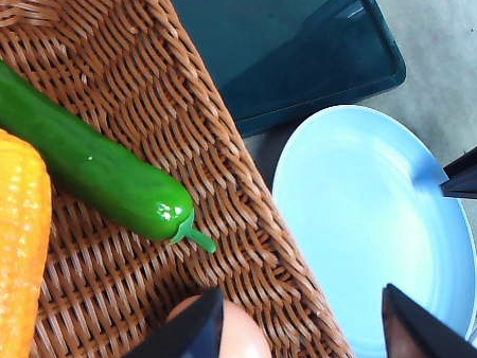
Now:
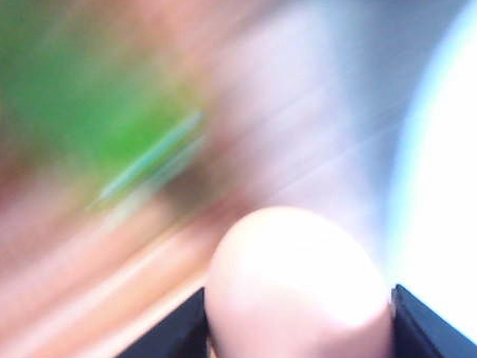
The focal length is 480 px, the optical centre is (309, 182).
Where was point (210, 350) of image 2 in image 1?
on the gripper
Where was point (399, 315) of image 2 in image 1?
on the gripper
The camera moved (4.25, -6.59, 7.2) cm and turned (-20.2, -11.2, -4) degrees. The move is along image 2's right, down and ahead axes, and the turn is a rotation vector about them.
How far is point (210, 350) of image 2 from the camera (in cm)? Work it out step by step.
Match in image 1: it moves with the camera, so can't triangulate
Depth ≈ 9.3 cm
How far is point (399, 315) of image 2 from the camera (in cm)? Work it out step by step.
Match in image 1: it moves with the camera, so can't triangulate
Depth ≈ 10.3 cm
